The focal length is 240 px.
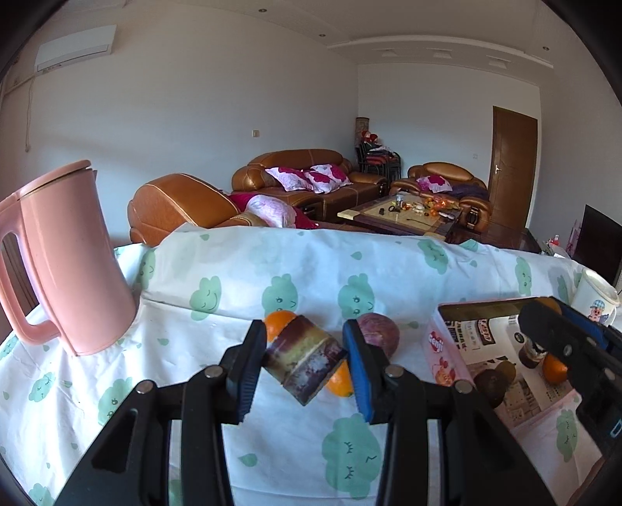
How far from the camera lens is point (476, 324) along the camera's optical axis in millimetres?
225

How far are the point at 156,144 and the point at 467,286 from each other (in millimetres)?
2438

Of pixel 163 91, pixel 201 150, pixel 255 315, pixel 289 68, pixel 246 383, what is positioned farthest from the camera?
pixel 289 68

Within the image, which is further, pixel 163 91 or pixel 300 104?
pixel 300 104

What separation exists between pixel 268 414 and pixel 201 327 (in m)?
0.13

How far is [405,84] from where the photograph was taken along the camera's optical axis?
3.17 meters

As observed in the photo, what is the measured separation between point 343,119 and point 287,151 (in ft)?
5.87

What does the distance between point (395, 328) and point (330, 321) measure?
3.33 inches

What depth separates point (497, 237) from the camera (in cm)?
268.6

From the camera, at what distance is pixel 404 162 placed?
3872 mm

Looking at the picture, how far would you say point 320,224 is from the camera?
166.6 centimetres

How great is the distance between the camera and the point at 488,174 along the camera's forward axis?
9.801 ft

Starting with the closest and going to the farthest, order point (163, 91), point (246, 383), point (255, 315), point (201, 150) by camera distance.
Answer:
point (246, 383) < point (255, 315) < point (163, 91) < point (201, 150)

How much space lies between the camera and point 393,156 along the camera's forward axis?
12.232ft

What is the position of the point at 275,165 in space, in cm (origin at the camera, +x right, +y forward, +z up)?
(-33.6, 253.3, 115.1)

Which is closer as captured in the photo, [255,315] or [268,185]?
[255,315]

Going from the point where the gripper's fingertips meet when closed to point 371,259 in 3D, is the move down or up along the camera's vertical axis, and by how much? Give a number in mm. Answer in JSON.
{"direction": "up", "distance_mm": 43}

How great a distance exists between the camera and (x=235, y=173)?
2.48 metres

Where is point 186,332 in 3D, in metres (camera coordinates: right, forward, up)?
(-0.132, 0.235, -0.074)

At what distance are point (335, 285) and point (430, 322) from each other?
4.79 inches

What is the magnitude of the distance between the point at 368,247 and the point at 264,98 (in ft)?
9.85

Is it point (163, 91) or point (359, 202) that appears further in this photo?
point (359, 202)

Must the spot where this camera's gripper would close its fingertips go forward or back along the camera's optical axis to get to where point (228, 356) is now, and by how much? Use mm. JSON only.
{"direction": "back", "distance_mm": 41}

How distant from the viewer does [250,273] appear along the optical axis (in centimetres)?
29.5

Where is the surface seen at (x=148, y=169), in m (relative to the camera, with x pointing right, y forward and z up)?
(-1.444, 1.728, 0.893)

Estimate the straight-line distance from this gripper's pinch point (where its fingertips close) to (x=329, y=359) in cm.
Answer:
4.0

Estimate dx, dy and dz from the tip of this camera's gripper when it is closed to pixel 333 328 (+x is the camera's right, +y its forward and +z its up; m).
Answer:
(0.032, 0.122, -0.033)
